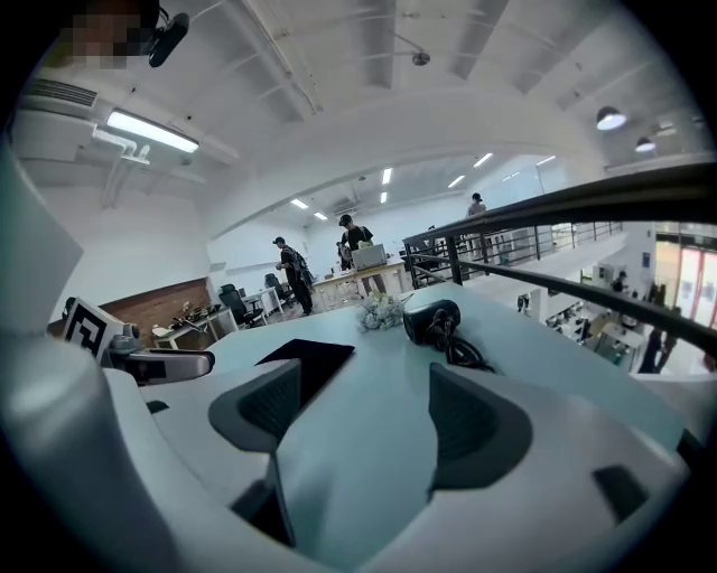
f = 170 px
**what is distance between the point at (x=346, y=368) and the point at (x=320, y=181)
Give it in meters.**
2.59 m

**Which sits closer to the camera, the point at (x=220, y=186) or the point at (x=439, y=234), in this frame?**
the point at (x=439, y=234)

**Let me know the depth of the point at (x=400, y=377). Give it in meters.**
0.27 m

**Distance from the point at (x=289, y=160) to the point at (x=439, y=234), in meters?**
2.58 m

